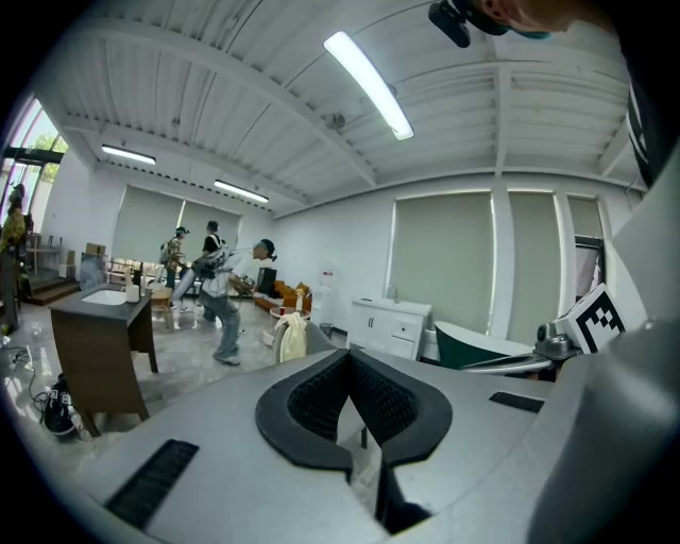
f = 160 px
**Question:** Is the point at <226, 343> further away from the camera than the point at <270, 333>?
Options: Yes | No
**Answer:** No

**Question:** Quick check: how far is the point at <383, 169> from the point at <222, 206>?
Options: 1352 centimetres | 751 centimetres | 417 centimetres | 2435 centimetres
**Answer:** 417 centimetres

**Question:** Say which is nearer to the lens: the point at <318, 168> or the point at <222, 206>.
Options: the point at <222, 206> | the point at <318, 168>
**Answer:** the point at <318, 168>

**Question:** For this image, is the point at <383, 169> less than 400 centimetres away from the camera?
Options: No | Yes
**Answer:** Yes

